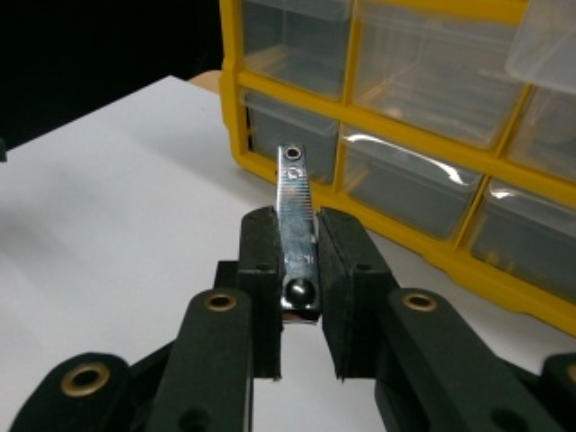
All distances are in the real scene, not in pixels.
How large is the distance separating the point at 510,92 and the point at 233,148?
0.913 ft

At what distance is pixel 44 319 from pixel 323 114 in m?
0.298

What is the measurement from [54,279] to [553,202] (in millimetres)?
405

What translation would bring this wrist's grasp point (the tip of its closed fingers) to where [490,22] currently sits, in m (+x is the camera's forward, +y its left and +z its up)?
(0.119, -0.114, 0.118)

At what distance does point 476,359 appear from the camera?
0.189 ft

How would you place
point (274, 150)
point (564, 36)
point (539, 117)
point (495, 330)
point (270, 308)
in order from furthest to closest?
point (274, 150)
point (495, 330)
point (539, 117)
point (564, 36)
point (270, 308)

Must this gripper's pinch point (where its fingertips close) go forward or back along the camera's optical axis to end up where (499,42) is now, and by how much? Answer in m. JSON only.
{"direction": "forward", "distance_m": 0.125}

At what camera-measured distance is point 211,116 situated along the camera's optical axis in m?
0.554

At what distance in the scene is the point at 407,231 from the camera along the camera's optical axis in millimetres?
358

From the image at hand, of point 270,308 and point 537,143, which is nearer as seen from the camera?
point 270,308

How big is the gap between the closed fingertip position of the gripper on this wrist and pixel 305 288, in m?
0.024

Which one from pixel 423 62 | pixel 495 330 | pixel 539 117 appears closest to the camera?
pixel 539 117

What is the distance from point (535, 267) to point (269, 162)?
0.263 metres

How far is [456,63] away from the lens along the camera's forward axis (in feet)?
0.854

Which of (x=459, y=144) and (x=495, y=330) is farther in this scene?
(x=495, y=330)

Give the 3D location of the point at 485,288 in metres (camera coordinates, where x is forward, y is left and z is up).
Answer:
(0.326, -0.159, -0.059)

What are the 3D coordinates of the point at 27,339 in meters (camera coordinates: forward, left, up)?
(0.307, 0.214, -0.102)

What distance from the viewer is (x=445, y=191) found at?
318 millimetres

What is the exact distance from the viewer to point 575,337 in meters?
0.307

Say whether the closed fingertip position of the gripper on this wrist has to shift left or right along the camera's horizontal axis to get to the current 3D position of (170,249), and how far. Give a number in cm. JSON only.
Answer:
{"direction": "left", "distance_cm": 11.7}

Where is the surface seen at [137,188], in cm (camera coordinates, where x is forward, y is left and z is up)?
(44.4, 17.5, 3.2)

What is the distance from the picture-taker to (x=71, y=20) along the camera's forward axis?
114.7cm

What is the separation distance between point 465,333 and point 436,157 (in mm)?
261

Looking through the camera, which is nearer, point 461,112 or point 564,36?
point 564,36

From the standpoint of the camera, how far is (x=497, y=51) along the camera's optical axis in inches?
9.48

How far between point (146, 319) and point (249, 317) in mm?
285

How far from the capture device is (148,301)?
0.334 metres
